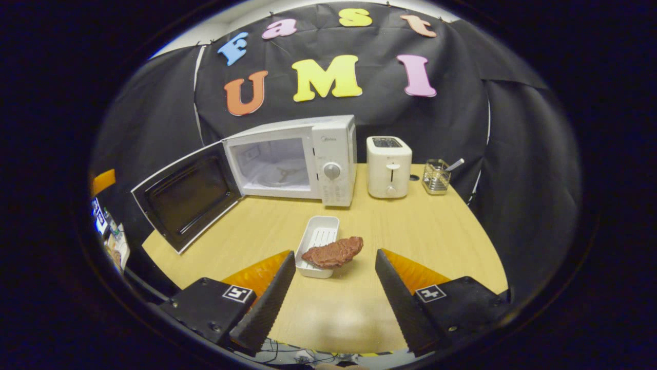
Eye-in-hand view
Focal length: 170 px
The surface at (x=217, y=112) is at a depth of 80.0 centimeters.
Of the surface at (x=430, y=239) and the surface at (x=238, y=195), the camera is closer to the surface at (x=430, y=239).
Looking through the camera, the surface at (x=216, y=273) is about 26.1 centimeters away.
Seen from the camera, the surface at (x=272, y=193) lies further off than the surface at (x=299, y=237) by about 14.3 centimeters.
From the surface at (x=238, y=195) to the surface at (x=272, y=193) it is 13.8 centimeters.
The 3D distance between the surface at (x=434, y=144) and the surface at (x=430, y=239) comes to 62.7 centimeters.
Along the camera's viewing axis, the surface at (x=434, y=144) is 69.1 centimeters out.
